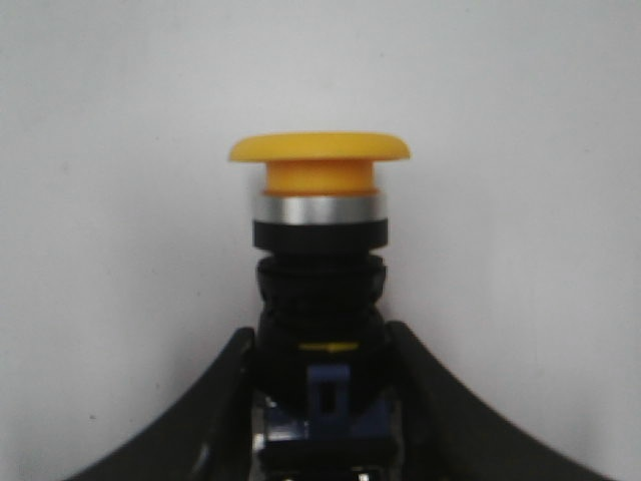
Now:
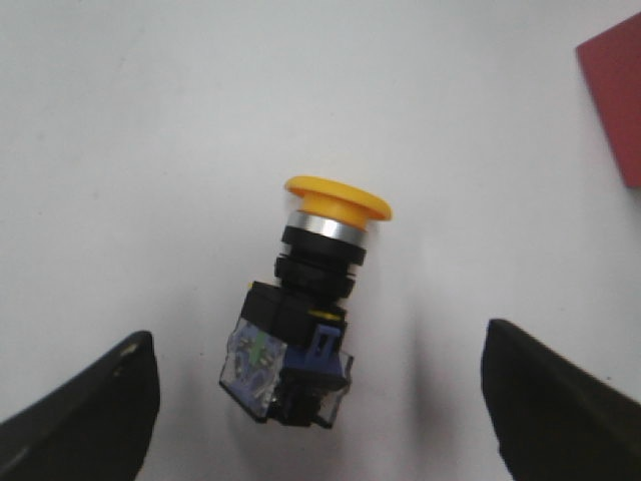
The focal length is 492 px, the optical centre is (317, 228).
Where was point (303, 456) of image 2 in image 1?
out of view
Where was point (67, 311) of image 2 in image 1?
[33, 322]
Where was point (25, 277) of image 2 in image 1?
out of view
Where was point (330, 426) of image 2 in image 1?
out of view
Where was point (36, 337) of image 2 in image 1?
out of view
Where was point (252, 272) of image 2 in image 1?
hidden
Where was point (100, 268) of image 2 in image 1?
[75, 265]
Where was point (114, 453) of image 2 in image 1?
on the gripper
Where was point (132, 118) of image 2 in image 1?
[113, 62]
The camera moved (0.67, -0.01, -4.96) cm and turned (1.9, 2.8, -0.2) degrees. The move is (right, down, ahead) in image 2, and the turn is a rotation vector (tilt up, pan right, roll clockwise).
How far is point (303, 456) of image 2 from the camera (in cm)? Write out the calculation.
Match in image 1: out of view, so can't triangulate
Depth ≈ 19.4 cm
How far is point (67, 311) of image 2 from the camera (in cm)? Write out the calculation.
Match in image 1: (33, 322)
Lens distortion: small
Without the rotation = (33, 322) rotated by (-1.9, -2.8, 0.2) degrees = (-3, 341)
Shift in x = -3 - 67 = -70 px
Pixels from centre = -3 - 317 = -320 px
Depth = (focal length × move right - pixels from centre × move ahead) / shift = (492 × 0.67 - (-320) × (-4.96)) / (-70) = (329.64 - 1587.2) / (-70) = -1257.56 / (-70) = 18.0 cm
